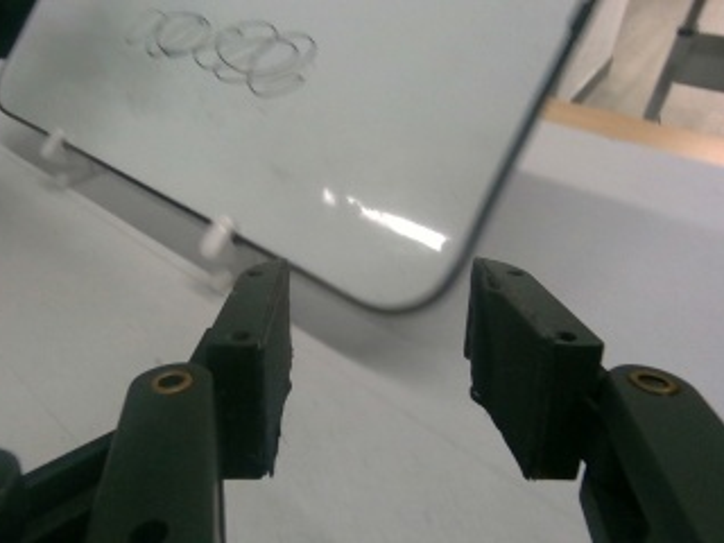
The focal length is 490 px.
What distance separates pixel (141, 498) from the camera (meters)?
It's roughly 0.049 m from the lens.
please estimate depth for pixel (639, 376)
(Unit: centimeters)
7.2 cm, roughly.
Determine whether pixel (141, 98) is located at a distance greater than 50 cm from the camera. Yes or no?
no
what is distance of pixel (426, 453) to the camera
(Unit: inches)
Looks like 7.5 in.
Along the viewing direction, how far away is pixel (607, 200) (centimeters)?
32.0 cm or so.
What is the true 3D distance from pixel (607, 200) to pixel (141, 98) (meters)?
approx 0.299 m
